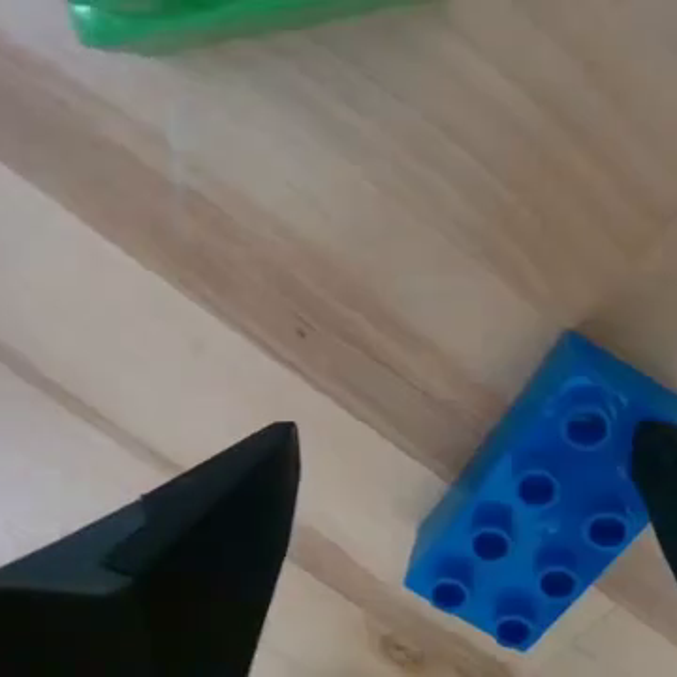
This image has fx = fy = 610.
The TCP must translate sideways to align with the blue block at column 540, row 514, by 11 mm to the right.
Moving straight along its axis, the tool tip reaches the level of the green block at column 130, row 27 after 15 mm.
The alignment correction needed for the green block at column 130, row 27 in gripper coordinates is 59 mm to the left and 71 mm up.
